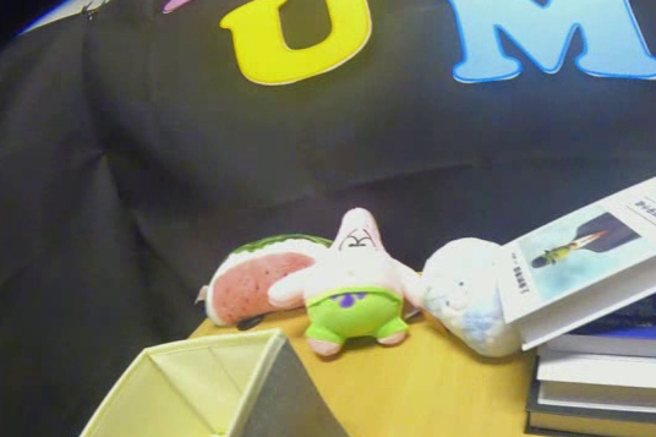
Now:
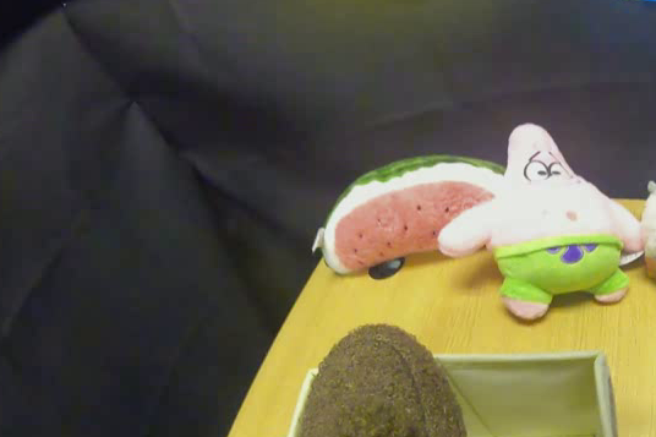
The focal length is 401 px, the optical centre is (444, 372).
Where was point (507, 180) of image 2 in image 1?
[329, 251]
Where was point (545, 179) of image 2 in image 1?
[351, 249]
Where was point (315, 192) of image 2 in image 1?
[213, 261]
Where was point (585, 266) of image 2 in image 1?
[357, 310]
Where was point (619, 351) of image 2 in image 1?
[384, 381]
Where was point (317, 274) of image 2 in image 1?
[203, 326]
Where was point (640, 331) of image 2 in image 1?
[407, 365]
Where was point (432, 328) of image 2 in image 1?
hidden
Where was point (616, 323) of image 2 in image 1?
[390, 360]
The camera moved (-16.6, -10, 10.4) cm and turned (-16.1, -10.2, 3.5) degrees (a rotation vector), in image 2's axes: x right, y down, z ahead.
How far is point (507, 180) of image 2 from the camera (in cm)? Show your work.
In image 1: (329, 251)
Lens distortion: too large to triangulate
Estimated depth ≈ 40.2 cm
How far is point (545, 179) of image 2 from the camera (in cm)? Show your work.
In image 1: (351, 249)
Lens distortion: too large to triangulate
Estimated depth ≈ 37.2 cm
